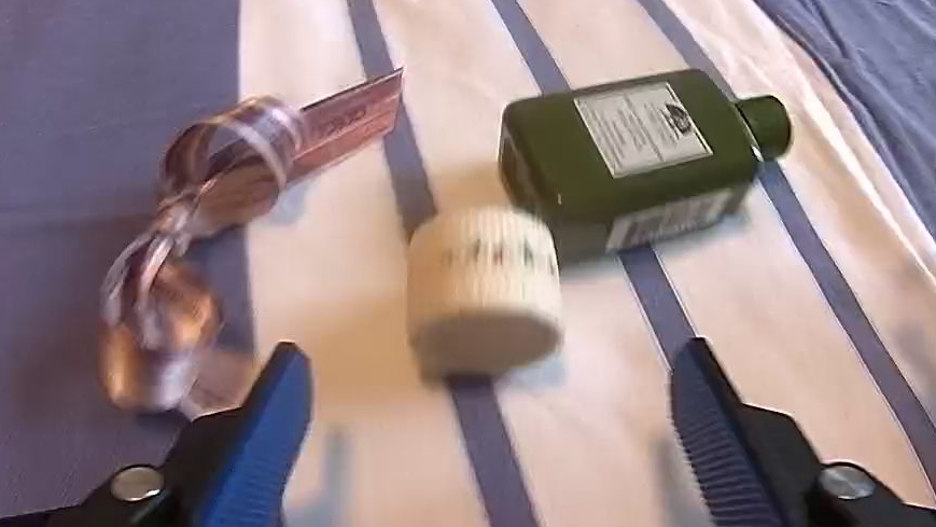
need width of the white tape roll
Answer: 1.2 in
Which one is closer up, the white tape roll or the striped ribbon?
Answer: the white tape roll
Tell me how far into the scene the dark green bottle sits, measured from the camera.
Answer: 6.3 in
